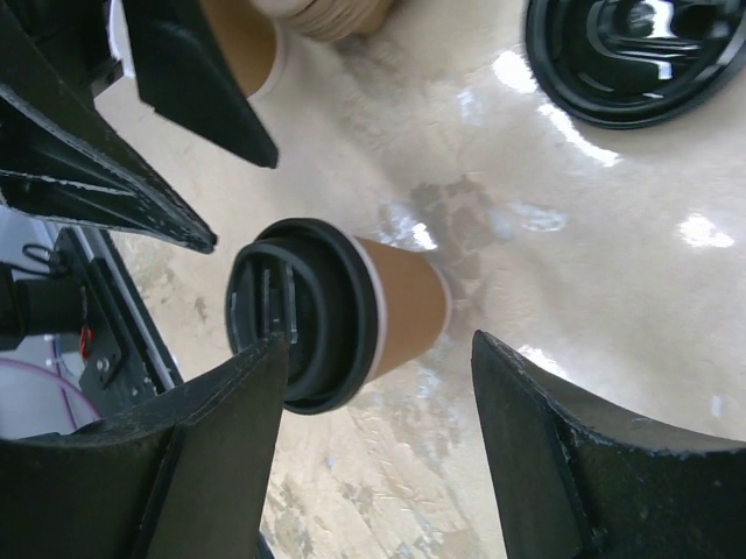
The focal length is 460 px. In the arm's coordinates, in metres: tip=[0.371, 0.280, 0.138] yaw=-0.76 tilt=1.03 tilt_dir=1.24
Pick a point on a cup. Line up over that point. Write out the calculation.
Cup: at (358, 305)
Going straight down, the gripper lands at: (507, 322)
Offset right in the picture ~ -0.026 m
Offset up in the picture ~ 0.011 m
Picture right, in the arm's axes = (cos(yaw), sin(yaw)) = (cos(-0.76), sin(-0.76)) = (0.725, -0.689)
Picture up, in the arm's axes = (-sin(yaw), cos(yaw)) = (0.689, 0.725)
Move = offset right * picture right + offset up * picture up = -0.026 * (0.725, -0.689) + 0.011 * (0.689, 0.725) = (-0.011, 0.026) m
New position = tip + move = (0.371, 0.280) + (-0.011, 0.026) = (0.360, 0.306) m
Length of the move = sqrt((-0.011)**2 + 0.026**2) = 0.028 m
Lined up already (within 0.02 m)? 0.028 >= 0.02, so no
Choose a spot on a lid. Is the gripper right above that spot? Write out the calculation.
Lid: at (623, 63)
Going straight down, the gripper lands at: (507, 322)
Offset right in the picture ~ 0.062 m
Offset up in the picture ~ 0.115 m
Picture right, in the arm's axes = (cos(yaw), sin(yaw)) = (cos(-0.76), sin(-0.76)) = (0.725, -0.689)
Picture up, in the arm's axes = (-sin(yaw), cos(yaw)) = (0.689, 0.725)
Move = offset right * picture right + offset up * picture up = 0.062 * (0.725, -0.689) + 0.115 * (0.689, 0.725) = (0.124, 0.041) m
New position = tip + move = (0.371, 0.280) + (0.124, 0.041) = (0.495, 0.321) m
Length of the move = sqrt(0.124**2 + 0.041**2) = 0.131 m
Lined up (within 0.02 m)? 0.131 >= 0.02, so no
